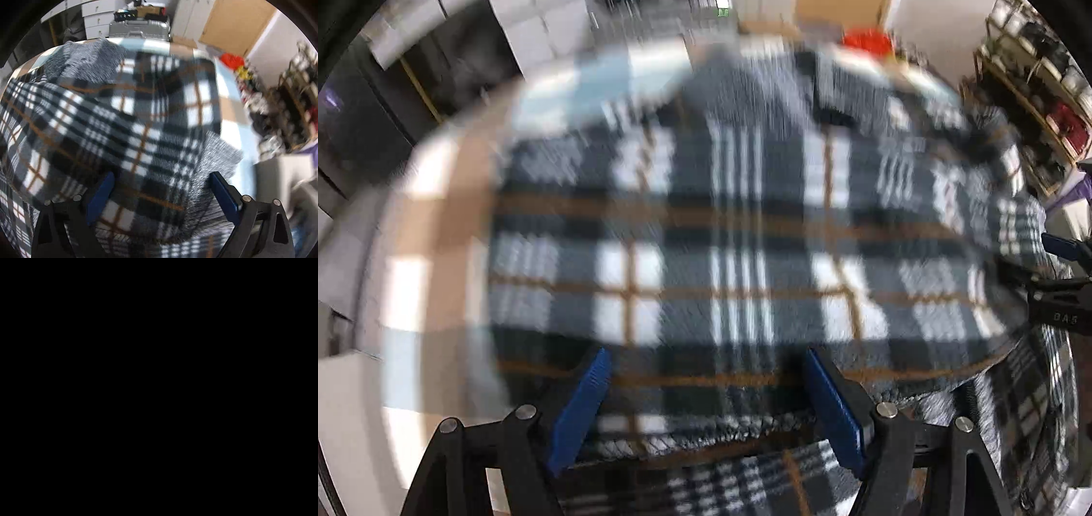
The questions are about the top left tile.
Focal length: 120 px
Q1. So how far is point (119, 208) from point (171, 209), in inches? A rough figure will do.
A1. 2

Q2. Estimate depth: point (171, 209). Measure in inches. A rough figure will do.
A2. 4

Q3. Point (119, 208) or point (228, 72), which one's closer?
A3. point (119, 208)

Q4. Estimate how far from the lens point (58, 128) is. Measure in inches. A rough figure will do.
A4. 4

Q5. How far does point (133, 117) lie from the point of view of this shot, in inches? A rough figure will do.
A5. 5

